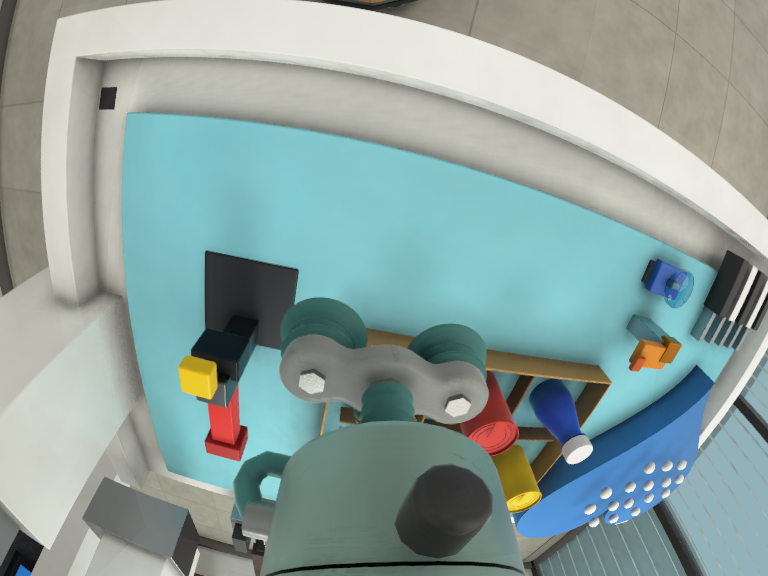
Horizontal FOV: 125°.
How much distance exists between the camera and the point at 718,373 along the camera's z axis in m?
0.438

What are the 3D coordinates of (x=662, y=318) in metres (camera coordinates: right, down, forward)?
(0.378, 0.041, 0.374)

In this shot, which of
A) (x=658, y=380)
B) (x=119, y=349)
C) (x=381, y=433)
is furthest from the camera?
(x=658, y=380)

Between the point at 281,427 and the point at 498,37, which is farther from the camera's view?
the point at 498,37

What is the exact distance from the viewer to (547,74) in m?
0.238

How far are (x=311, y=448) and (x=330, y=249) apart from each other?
272 mm

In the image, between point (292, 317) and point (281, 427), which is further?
point (281, 427)

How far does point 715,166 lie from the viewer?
112.0cm

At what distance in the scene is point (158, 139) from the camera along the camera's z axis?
27.0 centimetres

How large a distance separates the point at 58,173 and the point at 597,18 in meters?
1.613

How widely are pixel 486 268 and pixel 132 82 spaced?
42.6 cm

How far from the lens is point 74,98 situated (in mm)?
226

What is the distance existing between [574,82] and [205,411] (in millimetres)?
564

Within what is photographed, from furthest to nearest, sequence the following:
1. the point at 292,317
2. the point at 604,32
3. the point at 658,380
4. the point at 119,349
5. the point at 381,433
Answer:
the point at 604,32 > the point at 658,380 > the point at 119,349 > the point at 292,317 > the point at 381,433

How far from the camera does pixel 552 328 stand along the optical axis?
0.371 meters

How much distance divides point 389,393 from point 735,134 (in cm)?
219.3

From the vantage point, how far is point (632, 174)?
1.052ft

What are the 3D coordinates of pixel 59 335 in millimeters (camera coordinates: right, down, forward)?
(-358, 52, 270)

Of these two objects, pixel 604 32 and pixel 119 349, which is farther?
pixel 604 32

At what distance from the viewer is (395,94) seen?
29.1cm

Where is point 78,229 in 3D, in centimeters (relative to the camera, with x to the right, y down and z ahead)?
(-35.5, -6.8, 29.8)

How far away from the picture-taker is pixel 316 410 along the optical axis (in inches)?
16.28

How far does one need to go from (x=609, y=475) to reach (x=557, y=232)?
1.419 ft
